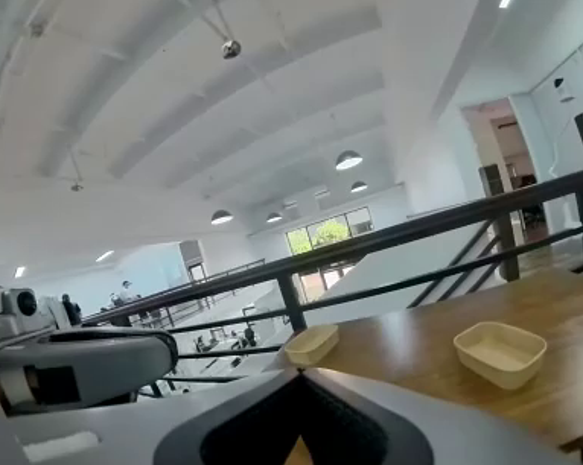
> how far is pixel [461, 292] from pixel [145, 143] in real life
In metres, please. Return JSON.
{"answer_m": 5.07}
> Work out how far pixel [461, 292] is from the camera's viewpoint. In metres, please. Return JSON.
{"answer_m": 1.85}
> What's the range from the camera to pixel [136, 126] in metres? Return JSON.
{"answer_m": 3.20}
> Camera distance of pixel [274, 263] in metres? Return JSON.
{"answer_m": 1.00}
> Does pixel [145, 143] fall at a range of less than 8.6 m from the camera? Return JSON.
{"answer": true}
> How far is pixel [404, 53] from me, looking through this camera in metres? Return JSON.
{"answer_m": 2.26}
> Distance of pixel [224, 253] from camera < 10 m? Return JSON.
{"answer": true}
> Checking: how far is pixel [251, 107] from my camera right now in metres? Return JSON.
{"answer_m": 3.66}
